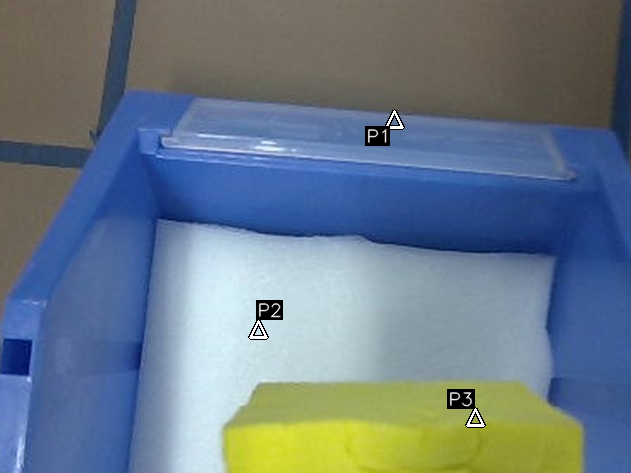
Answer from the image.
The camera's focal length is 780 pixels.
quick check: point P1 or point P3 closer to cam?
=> point P3
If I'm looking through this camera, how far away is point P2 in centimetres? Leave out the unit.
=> 32.7
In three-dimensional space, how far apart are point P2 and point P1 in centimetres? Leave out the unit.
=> 10.2
